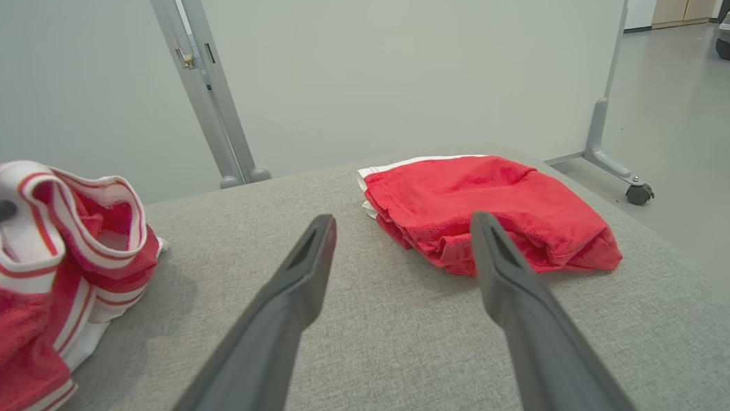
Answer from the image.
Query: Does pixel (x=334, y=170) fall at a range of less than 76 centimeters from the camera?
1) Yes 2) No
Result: 1
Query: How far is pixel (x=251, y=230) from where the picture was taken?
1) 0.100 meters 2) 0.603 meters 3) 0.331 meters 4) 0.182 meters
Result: 3
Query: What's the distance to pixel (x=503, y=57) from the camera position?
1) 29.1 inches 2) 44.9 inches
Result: 1
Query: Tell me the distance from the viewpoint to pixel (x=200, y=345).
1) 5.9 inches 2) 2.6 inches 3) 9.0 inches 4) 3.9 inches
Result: 3
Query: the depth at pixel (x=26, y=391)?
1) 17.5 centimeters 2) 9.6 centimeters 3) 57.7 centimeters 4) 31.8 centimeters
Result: 1
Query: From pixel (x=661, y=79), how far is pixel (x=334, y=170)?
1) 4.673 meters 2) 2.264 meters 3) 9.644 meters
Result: 2
